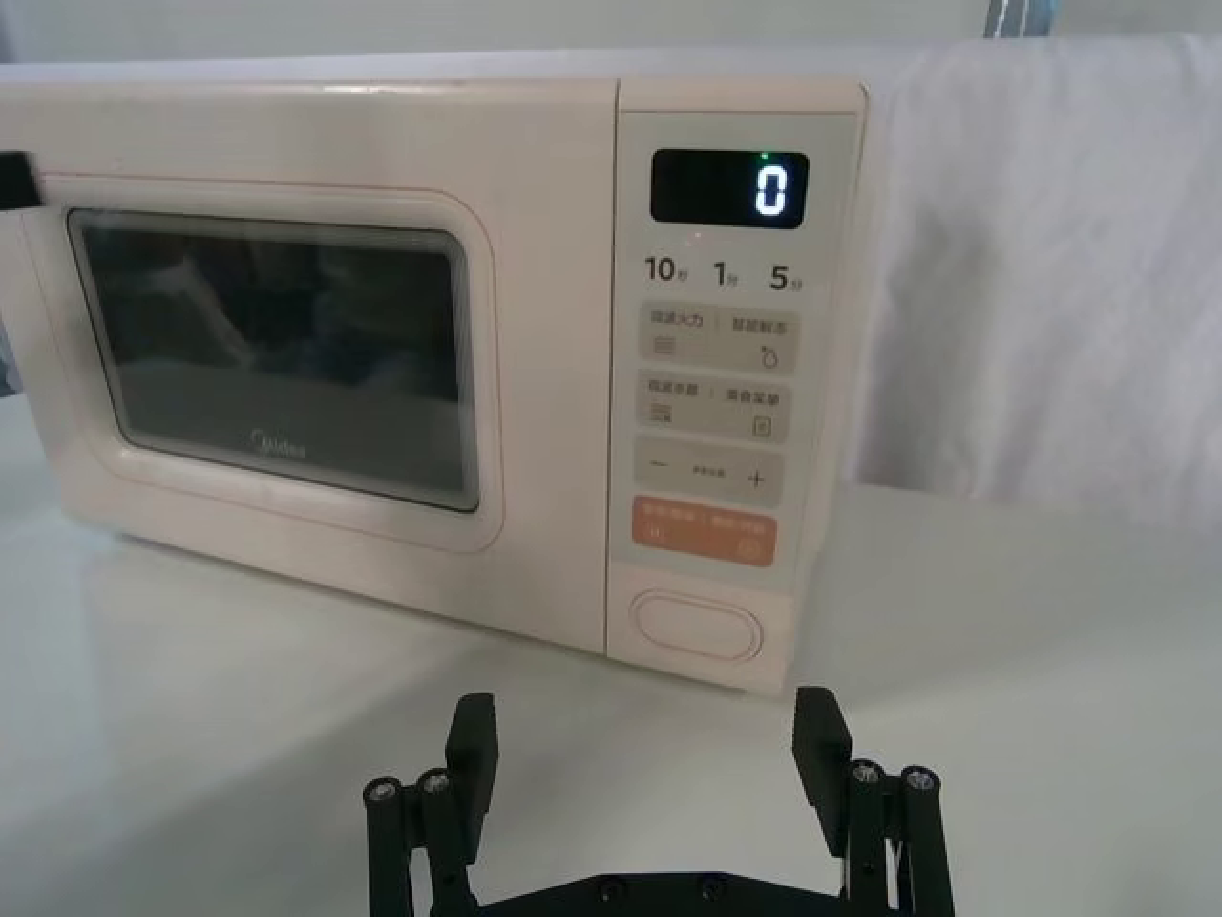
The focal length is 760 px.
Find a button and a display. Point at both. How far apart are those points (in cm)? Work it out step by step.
Button: at (722, 472), depth ~ 29.4 cm
Display: at (701, 186), depth ~ 25.7 cm
Difference in the image plane ~ 9.9 cm
Depth difference = 29.4 - 25.7 = 3.7 cm
Total distance = sqrt(difference in the image plane**2 + depth difference**2) = sqrt(9.9**2 + 3.7**2) = 10.6 cm
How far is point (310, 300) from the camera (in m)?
0.336
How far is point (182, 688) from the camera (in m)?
0.343
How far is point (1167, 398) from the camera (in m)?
0.553
